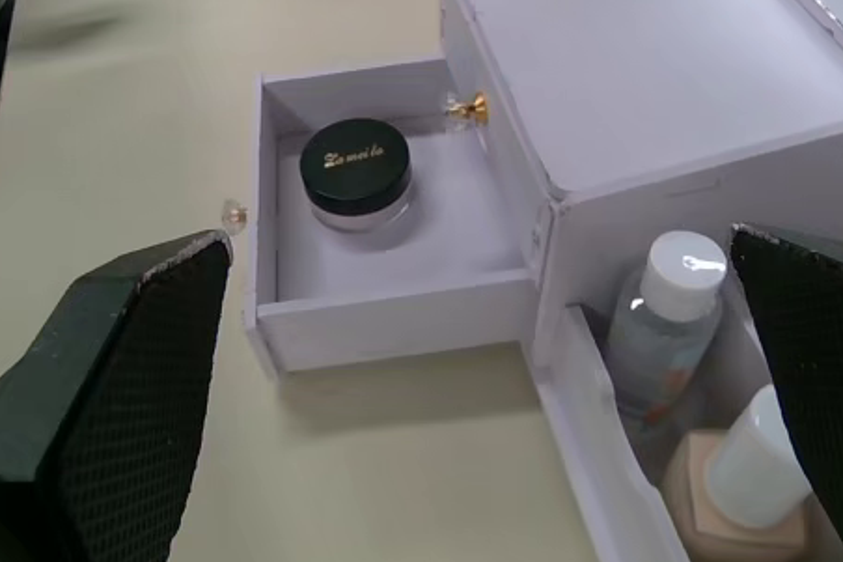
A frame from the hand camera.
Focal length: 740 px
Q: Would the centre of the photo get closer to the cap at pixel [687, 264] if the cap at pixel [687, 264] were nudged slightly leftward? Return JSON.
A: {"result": "yes"}
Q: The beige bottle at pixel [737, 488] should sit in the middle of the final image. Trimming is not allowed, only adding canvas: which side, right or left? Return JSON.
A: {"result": "right"}
